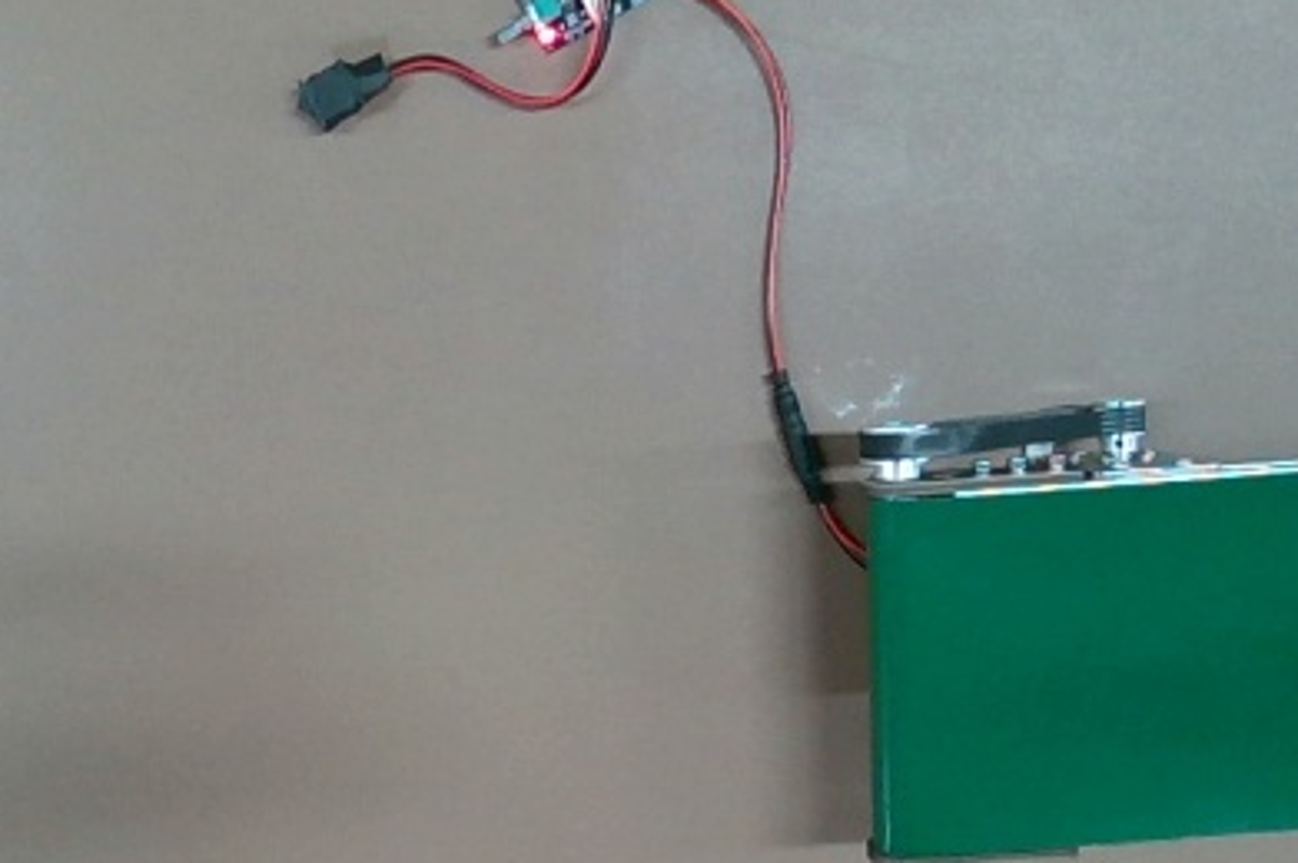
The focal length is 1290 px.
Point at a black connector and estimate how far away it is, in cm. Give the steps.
Position in the image: (340, 91)
Edges: (307, 112), (384, 60)
Apparent size = √((384 − 307)² + (112 − 60)²) = 93 px
Actual size ≈ 3.8 cm
Distance = focal length × actual size ÷ apparent size = 1290 × 3.8 ÷ 93 = 52.7 cm
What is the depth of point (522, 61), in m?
0.53
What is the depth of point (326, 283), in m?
0.55
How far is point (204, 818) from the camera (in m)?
0.59
